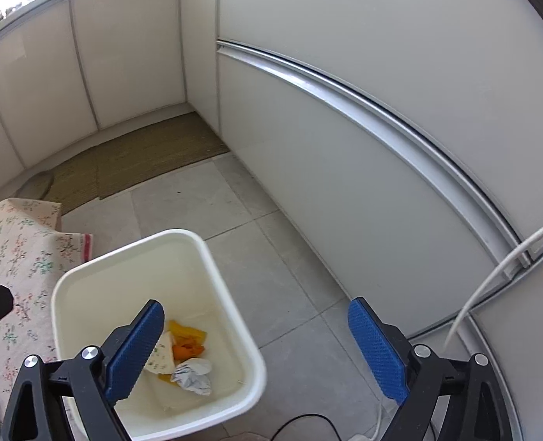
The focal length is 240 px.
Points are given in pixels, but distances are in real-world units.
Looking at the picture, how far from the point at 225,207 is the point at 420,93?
55.8 cm

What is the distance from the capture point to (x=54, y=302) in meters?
0.190

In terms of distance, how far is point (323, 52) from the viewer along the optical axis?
262 millimetres

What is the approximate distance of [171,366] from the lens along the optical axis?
1.142 feet

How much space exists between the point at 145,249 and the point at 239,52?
44.6 centimetres

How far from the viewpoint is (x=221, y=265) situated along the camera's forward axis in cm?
54.4

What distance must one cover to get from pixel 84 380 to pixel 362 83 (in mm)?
332

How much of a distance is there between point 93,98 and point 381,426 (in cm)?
132.7

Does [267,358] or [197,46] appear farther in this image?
[197,46]

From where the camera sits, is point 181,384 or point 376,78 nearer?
point 376,78

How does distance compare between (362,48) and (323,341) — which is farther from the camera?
(323,341)

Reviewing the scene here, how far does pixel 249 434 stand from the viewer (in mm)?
312

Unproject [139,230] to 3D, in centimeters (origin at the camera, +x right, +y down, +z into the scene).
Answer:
(-35.5, 2.3, 58.2)

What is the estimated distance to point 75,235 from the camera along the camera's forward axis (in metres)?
0.316

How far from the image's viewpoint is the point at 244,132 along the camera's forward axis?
56.9 centimetres

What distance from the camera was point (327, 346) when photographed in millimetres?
445

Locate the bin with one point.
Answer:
(209, 310)

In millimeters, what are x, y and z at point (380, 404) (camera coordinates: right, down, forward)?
(241, 382, 359)
